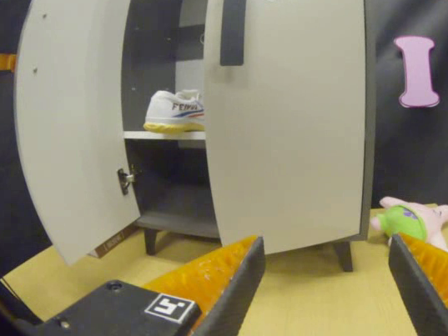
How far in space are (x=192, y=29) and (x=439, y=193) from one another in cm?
112.7

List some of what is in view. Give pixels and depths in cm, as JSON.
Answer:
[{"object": "pink-and-green plush toy", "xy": [414, 221], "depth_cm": 54.4}]

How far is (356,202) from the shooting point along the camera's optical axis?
435 millimetres

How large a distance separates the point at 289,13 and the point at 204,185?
546mm

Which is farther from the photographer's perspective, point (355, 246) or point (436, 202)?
point (436, 202)

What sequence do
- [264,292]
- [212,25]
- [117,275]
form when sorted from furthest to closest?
1. [117,275]
2. [264,292]
3. [212,25]

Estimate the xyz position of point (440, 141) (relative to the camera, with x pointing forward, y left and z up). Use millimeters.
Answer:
(738, -780, 94)

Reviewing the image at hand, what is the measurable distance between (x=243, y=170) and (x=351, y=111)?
0.21 m

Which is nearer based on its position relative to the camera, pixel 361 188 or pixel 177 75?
pixel 361 188

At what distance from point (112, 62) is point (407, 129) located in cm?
93.9

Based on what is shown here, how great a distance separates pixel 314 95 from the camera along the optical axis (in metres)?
0.38

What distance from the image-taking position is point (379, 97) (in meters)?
0.77

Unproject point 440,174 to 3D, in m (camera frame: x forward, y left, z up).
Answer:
(0.772, -0.811, -0.052)

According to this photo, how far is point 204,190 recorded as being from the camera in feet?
2.35

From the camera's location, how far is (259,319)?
404mm

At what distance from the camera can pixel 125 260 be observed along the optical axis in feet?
2.01

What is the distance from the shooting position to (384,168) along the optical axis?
83.7 cm

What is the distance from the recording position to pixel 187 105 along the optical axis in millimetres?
470
